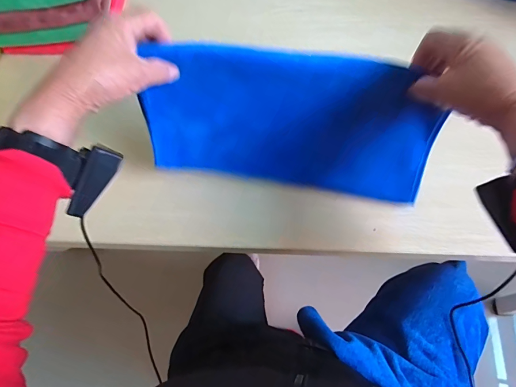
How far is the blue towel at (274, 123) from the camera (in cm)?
39.9
